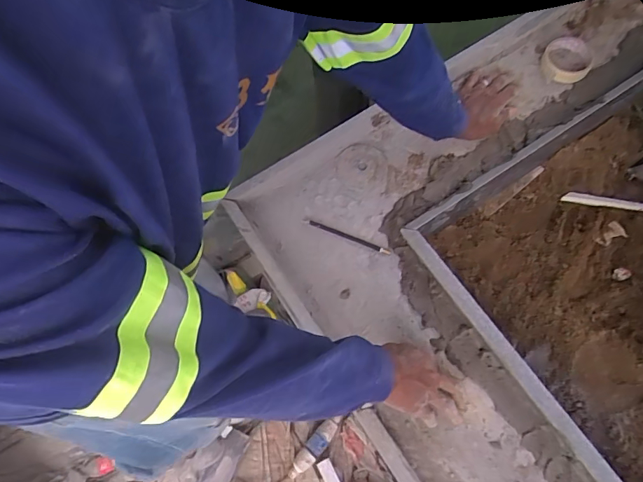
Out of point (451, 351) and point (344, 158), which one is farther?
point (344, 158)

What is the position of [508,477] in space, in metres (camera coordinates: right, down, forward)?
(0.251, 0.318, 0.603)

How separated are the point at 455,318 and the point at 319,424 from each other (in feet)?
2.52

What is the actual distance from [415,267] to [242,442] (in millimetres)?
894

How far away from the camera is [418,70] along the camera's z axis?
1.779 ft

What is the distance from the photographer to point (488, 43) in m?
0.74

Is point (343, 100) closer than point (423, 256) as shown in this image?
No

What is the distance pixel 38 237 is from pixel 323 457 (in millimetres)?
1225

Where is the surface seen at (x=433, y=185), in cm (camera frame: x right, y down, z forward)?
(18.0, -8.9, 71.6)

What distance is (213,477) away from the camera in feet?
4.18

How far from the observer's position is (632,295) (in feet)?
2.30

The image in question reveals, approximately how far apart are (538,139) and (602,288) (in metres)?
0.26

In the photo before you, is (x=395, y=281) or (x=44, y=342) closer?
(x=44, y=342)

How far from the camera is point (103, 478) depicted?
1.37 m

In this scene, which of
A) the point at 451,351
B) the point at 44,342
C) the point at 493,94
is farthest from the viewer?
the point at 493,94

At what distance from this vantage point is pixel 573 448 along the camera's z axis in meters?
0.58

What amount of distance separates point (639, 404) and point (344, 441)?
32.92 inches

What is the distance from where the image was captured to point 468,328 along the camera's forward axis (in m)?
0.65

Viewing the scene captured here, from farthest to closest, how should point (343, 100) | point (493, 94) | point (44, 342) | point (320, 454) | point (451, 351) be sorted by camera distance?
point (320, 454), point (343, 100), point (493, 94), point (451, 351), point (44, 342)

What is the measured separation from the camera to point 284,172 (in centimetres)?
73.2

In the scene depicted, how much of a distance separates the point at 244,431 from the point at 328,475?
0.28 metres

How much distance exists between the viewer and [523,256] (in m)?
0.74

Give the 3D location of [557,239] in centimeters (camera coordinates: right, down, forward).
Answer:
(39.0, -0.2, 73.8)
